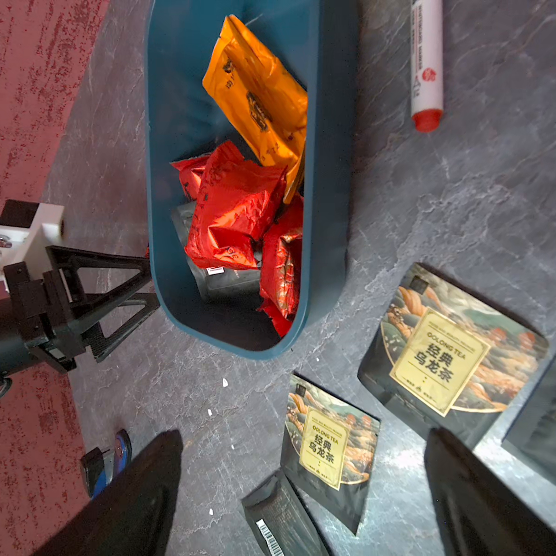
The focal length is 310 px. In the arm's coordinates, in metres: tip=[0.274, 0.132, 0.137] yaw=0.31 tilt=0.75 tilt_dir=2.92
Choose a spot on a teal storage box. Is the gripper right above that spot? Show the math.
Teal storage box: pixel (329, 144)
Where the gripper would land: (428, 344)
Error right in the picture ≈ -0.042 m
Error up in the picture ≈ 0.107 m
Picture right, in the arm's axes = (cos(yaw), sin(yaw)) = (cos(0.31), sin(0.31)) = (0.952, 0.305)
Picture up, in the arm's axes = (-sin(yaw), cos(yaw)) = (-0.305, 0.952)
Move = error right × picture right + error up × picture up = -0.042 × (0.952, 0.305) + 0.107 × (-0.305, 0.952) = (-0.073, 0.089) m
Target = tip + move = (0.274, 0.132) + (-0.073, 0.089) = (0.201, 0.221) m
Length of the move = √((-0.073)² + 0.089²) = 0.115 m
Lined up (within 0.02 m)? 0.115 ≥ 0.02, so no
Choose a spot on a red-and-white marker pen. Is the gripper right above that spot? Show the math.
Red-and-white marker pen: pixel (426, 63)
Where the gripper would land: (428, 344)
Error right in the picture ≈ -0.004 m
Error up in the picture ≈ 0.146 m
Picture right, in the arm's axes = (cos(yaw), sin(yaw)) = (cos(0.31), sin(0.31)) = (0.952, 0.305)
Picture up, in the arm's axes = (-sin(yaw), cos(yaw)) = (-0.305, 0.952)
Move = error right × picture right + error up × picture up = -0.004 × (0.952, 0.305) + 0.146 × (-0.305, 0.952) = (-0.048, 0.138) m
Target = tip + move = (0.274, 0.132) + (-0.048, 0.138) = (0.226, 0.270) m
Length of the move = √((-0.048)² + 0.138²) = 0.146 m
Lined up (within 0.02 m)? 0.146 ≥ 0.02, so no
